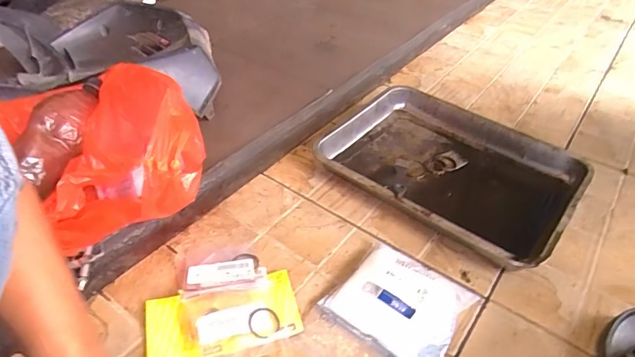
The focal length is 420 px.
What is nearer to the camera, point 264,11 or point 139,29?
point 139,29

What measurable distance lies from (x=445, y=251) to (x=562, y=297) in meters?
0.16

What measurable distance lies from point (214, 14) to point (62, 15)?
0.42m

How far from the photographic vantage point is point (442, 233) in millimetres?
624

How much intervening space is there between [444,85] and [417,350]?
669 mm

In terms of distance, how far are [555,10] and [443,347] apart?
131.8 centimetres

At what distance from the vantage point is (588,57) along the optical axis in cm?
110.9

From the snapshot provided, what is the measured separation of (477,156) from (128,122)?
58.1 centimetres

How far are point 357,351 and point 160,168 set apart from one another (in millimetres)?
308

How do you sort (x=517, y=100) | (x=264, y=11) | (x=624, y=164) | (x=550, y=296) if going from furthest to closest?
(x=264, y=11), (x=517, y=100), (x=624, y=164), (x=550, y=296)

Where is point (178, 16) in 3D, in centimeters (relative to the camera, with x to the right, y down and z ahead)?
(-30.4, -35.5, 92.2)

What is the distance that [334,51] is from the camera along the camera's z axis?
1104 mm

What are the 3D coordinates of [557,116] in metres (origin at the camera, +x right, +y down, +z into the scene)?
(0.507, -0.132, 0.892)

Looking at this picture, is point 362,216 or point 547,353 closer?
point 547,353

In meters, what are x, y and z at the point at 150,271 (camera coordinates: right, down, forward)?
(-0.226, 0.126, 0.573)

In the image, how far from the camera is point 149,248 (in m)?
0.60

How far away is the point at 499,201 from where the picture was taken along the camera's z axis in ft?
2.30

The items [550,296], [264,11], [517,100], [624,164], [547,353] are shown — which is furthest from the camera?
[264,11]

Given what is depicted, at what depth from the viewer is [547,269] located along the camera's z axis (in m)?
0.58

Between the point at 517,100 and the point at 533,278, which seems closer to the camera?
the point at 533,278

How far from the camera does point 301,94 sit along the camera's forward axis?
35.92 inches

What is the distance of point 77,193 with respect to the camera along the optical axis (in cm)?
56.8

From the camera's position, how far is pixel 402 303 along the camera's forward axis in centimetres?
50.0
